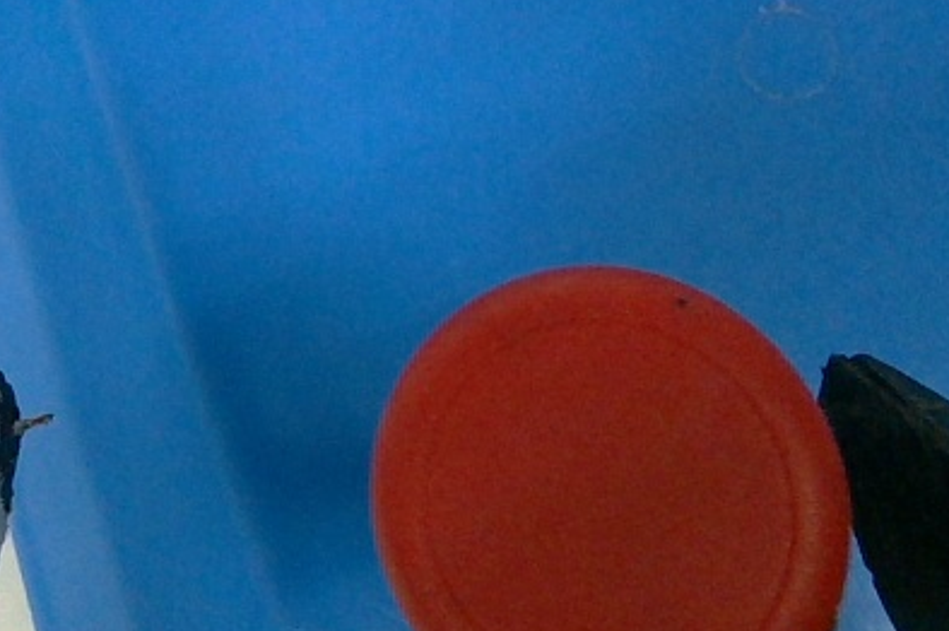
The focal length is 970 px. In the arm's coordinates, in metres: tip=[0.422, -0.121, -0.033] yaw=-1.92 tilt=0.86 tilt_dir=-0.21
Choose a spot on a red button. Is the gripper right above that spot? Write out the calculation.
Red button: pixel (612, 497)
Where the gripper would land: (422, 403)
Gap right in the image ≈ 0.016 m
Gap up in the image ≈ -0.009 m
Image right, in the arm's axes = (cos(yaw), sin(yaw)) = (cos(-1.92), sin(-1.92)) = (-0.342, -0.940)
Image up, in the arm's axes = (-sin(yaw), cos(yaw)) = (0.940, -0.342)
Move = gap right × image right + gap up × image up = 0.016 × (-0.342, -0.940) + (-0.009) × (0.940, -0.342) = (-0.014, -0.012) m
Goal = tip + move = (0.422, -0.121) + (-0.014, -0.012) = (0.408, -0.133) m
Length of the move = √((-0.014)² + (-0.012)²) = 0.018 m
Lined up (within 0.02 m)? 0.018 < 0.02, so yes
